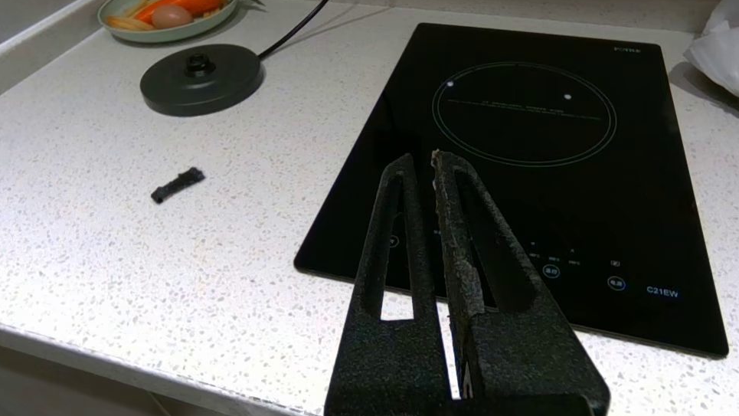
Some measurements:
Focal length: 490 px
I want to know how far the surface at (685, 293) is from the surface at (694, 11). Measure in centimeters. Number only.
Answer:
44.1
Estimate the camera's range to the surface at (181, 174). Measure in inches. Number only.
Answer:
19.1
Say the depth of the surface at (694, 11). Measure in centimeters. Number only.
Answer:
59.7
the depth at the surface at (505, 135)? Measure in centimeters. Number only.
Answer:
48.7
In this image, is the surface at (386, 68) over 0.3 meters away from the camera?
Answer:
Yes.
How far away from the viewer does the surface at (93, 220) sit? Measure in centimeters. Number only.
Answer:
45.3
